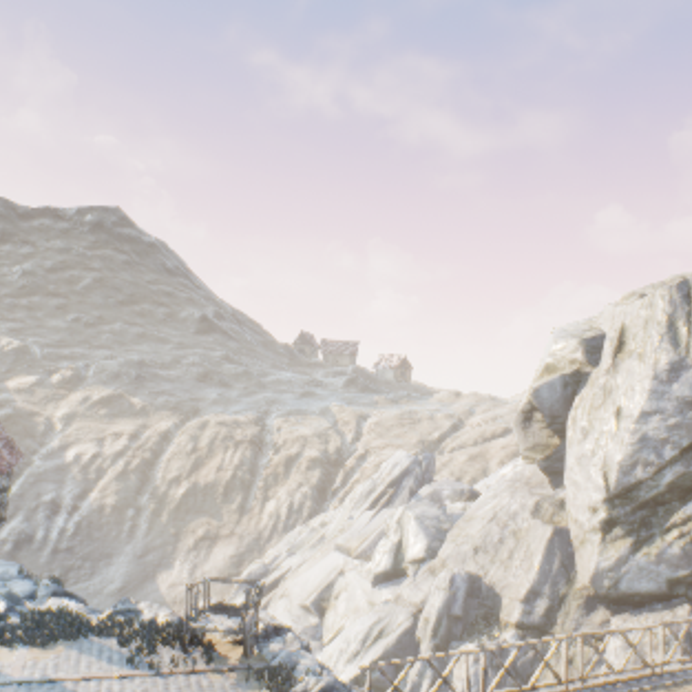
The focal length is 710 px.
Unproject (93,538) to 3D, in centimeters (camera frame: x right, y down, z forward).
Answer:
(-1909, 1425, 5609)

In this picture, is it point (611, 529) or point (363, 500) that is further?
point (363, 500)

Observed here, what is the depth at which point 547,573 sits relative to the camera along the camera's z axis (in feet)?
117

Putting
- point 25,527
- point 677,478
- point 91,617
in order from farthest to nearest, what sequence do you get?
point 25,527 > point 677,478 > point 91,617

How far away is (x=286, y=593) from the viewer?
159 feet

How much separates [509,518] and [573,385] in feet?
26.8

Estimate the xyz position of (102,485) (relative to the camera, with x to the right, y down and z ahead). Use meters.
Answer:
(-20.52, 11.41, 61.93)

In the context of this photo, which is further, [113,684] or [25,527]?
[25,527]

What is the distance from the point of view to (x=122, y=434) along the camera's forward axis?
235 feet

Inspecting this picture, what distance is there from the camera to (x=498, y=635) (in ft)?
115

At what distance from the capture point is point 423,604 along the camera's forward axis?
39611 millimetres

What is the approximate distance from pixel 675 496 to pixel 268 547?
112 feet

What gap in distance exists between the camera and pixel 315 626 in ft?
143

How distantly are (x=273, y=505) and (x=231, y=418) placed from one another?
16.7m

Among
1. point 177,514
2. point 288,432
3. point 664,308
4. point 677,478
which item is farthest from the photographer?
point 288,432

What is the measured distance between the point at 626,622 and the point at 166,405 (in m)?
59.4

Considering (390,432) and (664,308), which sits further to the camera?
(390,432)

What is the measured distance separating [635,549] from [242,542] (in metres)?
33.7

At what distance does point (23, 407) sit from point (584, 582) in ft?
193

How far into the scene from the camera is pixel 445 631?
3667 centimetres

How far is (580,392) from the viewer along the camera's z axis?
1541 inches

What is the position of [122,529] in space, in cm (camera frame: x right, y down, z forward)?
(-1742, 1399, 5768)

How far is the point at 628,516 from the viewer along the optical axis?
3186cm
